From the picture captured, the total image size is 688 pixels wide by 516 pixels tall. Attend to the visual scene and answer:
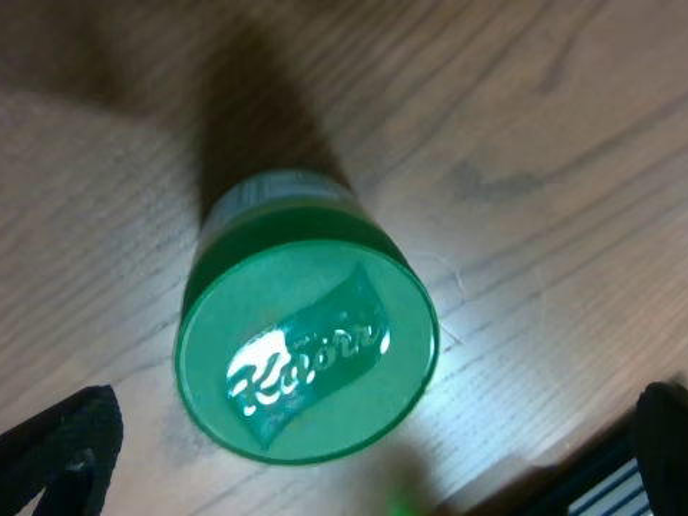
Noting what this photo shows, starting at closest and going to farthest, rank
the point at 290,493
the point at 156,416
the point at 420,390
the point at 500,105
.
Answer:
the point at 420,390, the point at 500,105, the point at 156,416, the point at 290,493

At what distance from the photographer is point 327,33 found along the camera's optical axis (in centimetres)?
16.6

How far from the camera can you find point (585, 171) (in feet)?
0.67

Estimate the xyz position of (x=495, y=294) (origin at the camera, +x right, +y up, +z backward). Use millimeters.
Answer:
(73, -18, -220)

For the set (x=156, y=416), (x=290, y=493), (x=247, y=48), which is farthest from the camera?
(x=290, y=493)

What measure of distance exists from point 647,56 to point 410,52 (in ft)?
0.35

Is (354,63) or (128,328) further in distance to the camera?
(128,328)

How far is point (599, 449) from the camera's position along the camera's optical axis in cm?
27.4

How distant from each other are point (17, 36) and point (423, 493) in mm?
273

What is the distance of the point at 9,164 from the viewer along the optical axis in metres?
0.17

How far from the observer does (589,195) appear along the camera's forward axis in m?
0.21

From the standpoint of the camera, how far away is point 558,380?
249 mm

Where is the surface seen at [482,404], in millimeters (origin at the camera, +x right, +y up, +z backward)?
(75, -79, -244)

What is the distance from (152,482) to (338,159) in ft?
0.56

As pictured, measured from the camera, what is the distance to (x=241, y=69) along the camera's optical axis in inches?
6.52

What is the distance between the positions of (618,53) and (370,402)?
178 millimetres

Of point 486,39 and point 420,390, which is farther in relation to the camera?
point 486,39

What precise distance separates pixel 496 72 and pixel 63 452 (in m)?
0.18

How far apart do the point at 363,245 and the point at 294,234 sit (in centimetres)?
1.6

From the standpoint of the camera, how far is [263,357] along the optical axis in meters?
0.11

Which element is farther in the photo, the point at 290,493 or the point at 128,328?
the point at 290,493

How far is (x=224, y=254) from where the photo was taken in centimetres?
11.1

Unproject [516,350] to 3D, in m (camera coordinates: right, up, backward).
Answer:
(0.090, -0.048, -0.235)
